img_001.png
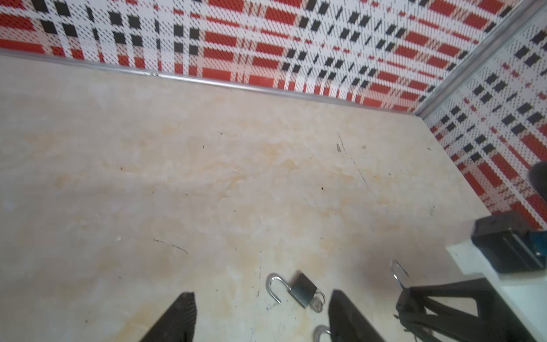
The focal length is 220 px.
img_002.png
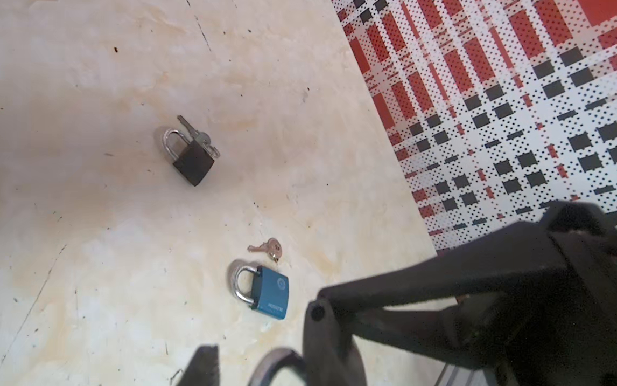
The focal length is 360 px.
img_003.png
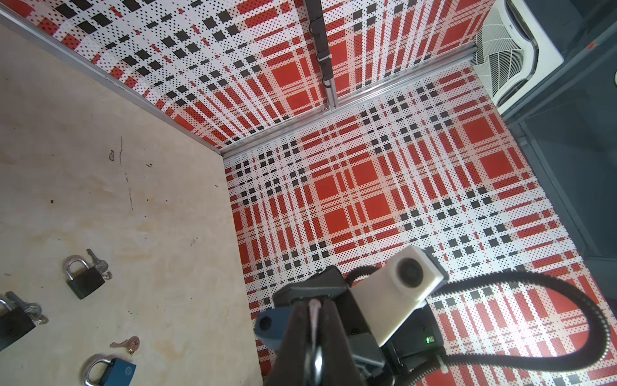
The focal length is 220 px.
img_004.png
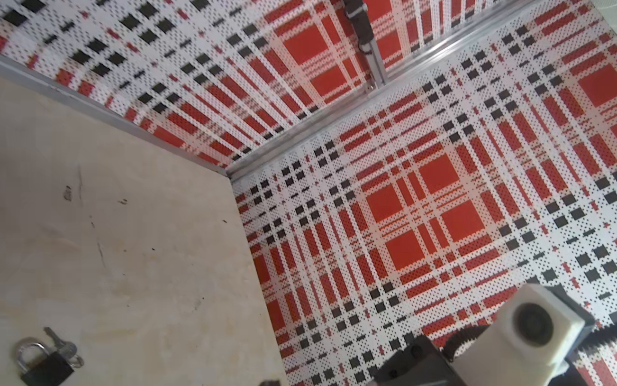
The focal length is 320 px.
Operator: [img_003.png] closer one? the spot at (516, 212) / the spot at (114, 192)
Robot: The spot at (114, 192).
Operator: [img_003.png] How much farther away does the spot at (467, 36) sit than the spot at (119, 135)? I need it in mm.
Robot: 253 mm.
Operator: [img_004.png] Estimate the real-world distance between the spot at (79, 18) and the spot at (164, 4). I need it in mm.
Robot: 114 mm.
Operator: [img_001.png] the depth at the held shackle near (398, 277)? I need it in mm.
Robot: 377 mm.
